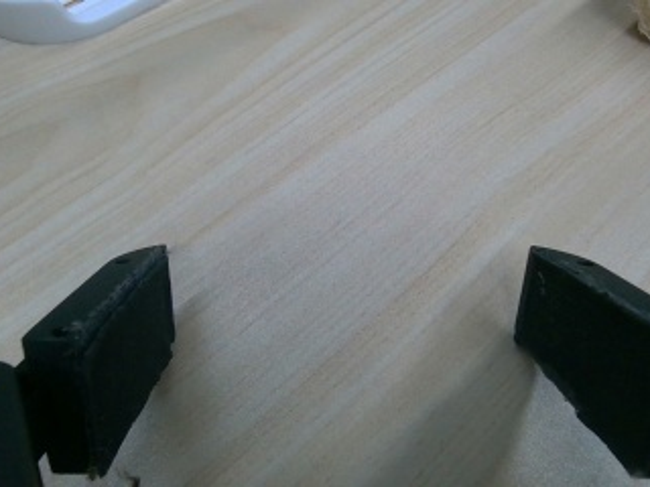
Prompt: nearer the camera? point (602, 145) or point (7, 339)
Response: In this photo, of point (602, 145) and point (7, 339), the one closer to the camera is point (7, 339).

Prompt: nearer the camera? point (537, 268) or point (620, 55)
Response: In this photo, of point (537, 268) and point (620, 55), the one closer to the camera is point (537, 268).

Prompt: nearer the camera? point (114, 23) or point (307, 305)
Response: In this photo, of point (114, 23) and point (307, 305), the one closer to the camera is point (307, 305).

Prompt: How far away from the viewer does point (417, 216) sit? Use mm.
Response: Point (417, 216) appears at a camera distance of 122 mm.

